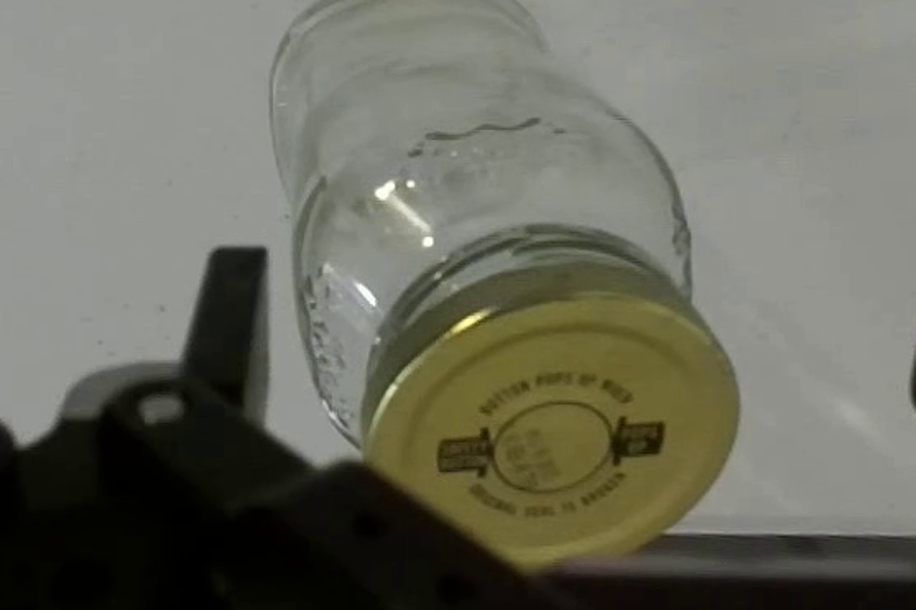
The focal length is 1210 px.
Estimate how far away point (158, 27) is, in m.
0.350
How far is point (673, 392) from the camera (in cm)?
20.5
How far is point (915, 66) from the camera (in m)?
0.385
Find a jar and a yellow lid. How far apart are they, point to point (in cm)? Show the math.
Jar: at (517, 357), depth ≈ 19.8 cm
Yellow lid: at (553, 415), depth ≈ 20.4 cm
Offset in the image plane ≈ 1.3 cm
Depth offset = 20.4 - 19.8 = 0.6 cm
Total distance = √(offset in the image plane² + depth offset²) = √(1.3² + 0.6²) = 1.4 cm
